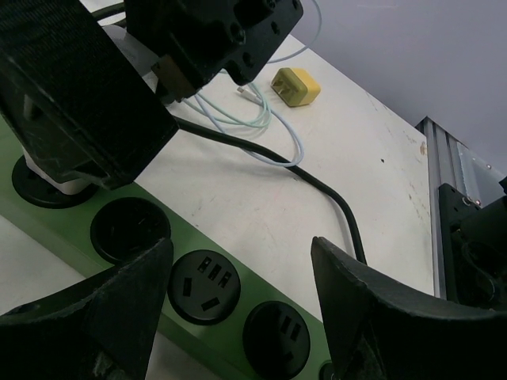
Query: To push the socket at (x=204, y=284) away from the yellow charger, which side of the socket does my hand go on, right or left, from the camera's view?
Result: right
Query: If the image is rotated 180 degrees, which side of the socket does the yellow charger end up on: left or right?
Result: left
